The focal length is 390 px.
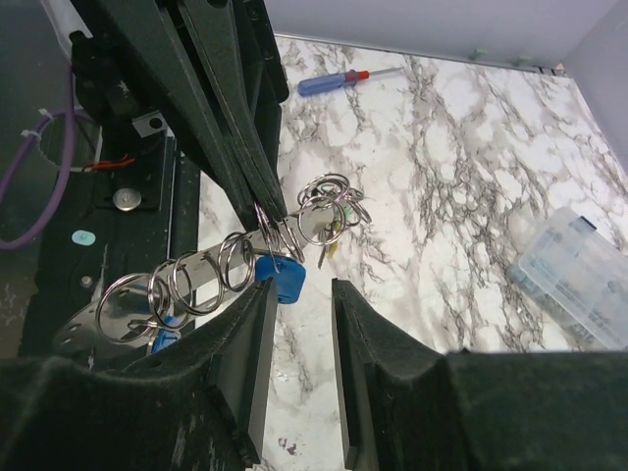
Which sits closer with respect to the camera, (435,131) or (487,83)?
(435,131)

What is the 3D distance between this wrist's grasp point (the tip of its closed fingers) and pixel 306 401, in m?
0.28

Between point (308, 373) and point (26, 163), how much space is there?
391 mm

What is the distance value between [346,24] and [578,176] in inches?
18.55

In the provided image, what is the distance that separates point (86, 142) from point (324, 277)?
329 millimetres

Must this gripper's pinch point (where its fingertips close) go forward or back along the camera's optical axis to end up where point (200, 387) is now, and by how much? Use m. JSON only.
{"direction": "back", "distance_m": 0.090}

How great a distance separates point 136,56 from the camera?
131 millimetres

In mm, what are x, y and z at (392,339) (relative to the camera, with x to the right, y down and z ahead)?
(17, 22, 86)

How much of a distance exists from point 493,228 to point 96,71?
507 mm

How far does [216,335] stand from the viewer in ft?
0.29

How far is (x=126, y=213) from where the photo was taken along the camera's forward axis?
43.0 centimetres

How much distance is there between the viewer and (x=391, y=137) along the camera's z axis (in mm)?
573

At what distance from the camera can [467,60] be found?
72.3 centimetres

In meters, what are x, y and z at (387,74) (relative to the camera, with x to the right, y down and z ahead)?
(0.116, -0.272, 0.635)

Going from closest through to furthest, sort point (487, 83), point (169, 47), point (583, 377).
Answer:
point (583, 377), point (169, 47), point (487, 83)

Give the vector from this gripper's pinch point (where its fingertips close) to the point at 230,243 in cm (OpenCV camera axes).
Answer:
(-2.9, -1.7, 0.4)

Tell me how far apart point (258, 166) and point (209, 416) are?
94 millimetres

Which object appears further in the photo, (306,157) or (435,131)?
(435,131)

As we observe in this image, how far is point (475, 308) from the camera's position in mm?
477

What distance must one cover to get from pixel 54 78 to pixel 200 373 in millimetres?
573

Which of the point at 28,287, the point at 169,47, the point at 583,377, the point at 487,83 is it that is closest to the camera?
the point at 583,377

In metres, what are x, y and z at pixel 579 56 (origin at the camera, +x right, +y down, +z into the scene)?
(0.526, -0.365, 0.762)

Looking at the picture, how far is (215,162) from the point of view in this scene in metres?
0.14

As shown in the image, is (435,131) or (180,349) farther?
(435,131)

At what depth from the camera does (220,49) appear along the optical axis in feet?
0.44

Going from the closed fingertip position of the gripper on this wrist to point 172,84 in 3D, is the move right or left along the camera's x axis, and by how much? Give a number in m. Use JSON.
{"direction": "left", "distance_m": 0.044}

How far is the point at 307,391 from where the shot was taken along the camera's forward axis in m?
0.39
